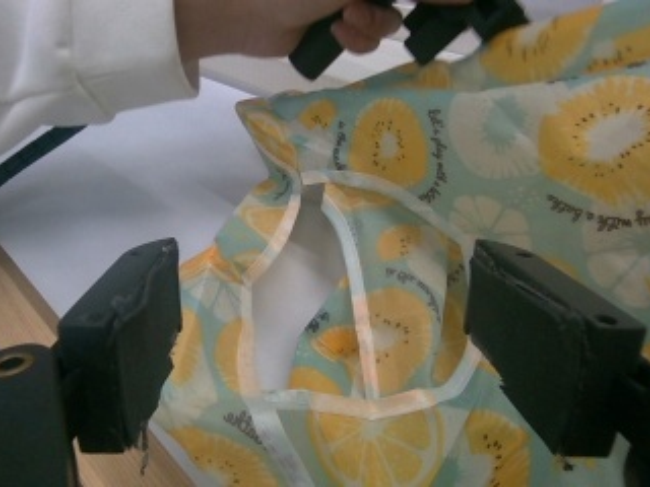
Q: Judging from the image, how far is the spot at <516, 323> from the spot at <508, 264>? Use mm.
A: 12mm
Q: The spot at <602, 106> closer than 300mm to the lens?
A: Yes
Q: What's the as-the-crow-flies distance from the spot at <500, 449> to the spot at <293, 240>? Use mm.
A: 163mm
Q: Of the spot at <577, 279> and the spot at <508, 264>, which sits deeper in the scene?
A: The spot at <577, 279>
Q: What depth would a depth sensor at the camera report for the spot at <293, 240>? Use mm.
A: 281mm
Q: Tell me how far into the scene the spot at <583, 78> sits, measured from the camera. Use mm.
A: 174mm
